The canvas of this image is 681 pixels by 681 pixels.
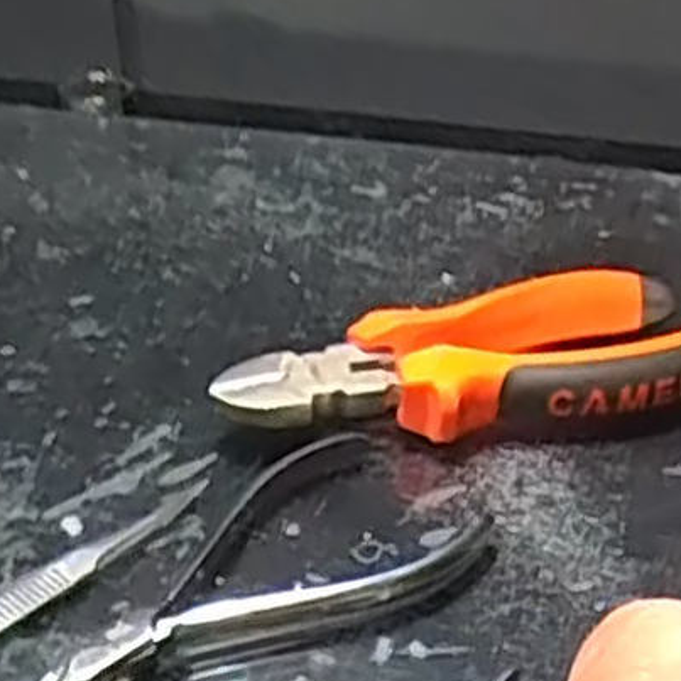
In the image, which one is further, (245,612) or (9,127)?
(9,127)

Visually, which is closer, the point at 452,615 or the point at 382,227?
the point at 452,615

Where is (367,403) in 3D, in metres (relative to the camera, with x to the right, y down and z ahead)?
(0.008, 0.018, 0.351)

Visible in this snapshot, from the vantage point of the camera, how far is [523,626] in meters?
0.30

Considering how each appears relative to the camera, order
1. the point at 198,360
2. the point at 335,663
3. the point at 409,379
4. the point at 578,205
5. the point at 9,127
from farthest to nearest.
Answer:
the point at 9,127 > the point at 578,205 > the point at 198,360 > the point at 409,379 > the point at 335,663

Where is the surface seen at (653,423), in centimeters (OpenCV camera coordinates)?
(9.4, 2.5, 36.3)

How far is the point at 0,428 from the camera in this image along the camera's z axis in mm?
366

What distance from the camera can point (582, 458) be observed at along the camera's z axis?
354mm

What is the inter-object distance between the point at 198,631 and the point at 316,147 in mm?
286

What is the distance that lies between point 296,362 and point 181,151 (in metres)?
0.19

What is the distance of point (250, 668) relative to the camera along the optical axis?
28.5cm

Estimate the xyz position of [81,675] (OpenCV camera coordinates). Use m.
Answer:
(-0.057, 0.074, 0.270)

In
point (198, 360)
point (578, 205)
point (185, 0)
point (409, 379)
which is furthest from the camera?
point (185, 0)

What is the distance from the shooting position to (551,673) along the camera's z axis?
0.941 feet

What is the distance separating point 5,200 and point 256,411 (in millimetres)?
188

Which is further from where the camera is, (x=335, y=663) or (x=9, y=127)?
(x=9, y=127)

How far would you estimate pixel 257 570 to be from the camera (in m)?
0.31

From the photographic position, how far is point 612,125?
0.79 metres

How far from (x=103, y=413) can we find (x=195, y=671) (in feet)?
0.36

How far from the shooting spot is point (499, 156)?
523mm

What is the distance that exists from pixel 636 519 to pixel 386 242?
0.17 meters

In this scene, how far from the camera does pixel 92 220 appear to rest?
1.566ft

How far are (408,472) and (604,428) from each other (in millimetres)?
61
